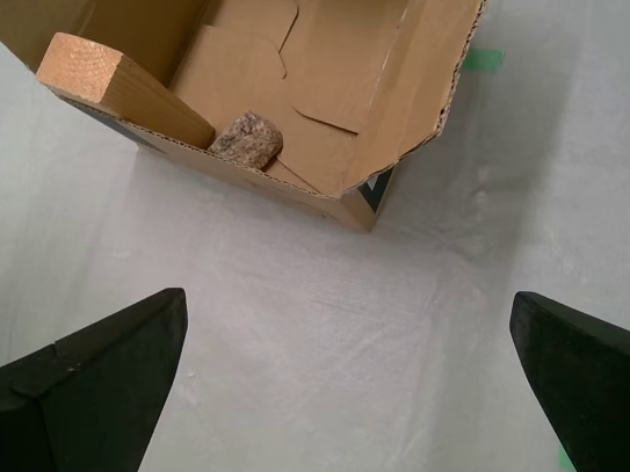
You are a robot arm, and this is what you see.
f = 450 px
Input: Report the depth value at the rock at x=246, y=139. [millimetres] Number only.
Output: 339
Input: Report the depth value at the spot at pixel x=513, y=19. [millimetres] Number only.
Output: 337
Input: Report the depth value at the spot at pixel x=149, y=225. [millimetres] Number only.
Output: 381
Input: Report the depth value at the spot at pixel x=105, y=210. [millimetres] Number only.
Output: 396
Input: Report the depth value at the spot at pixel x=504, y=455. [millimetres] Number only.
Output: 278
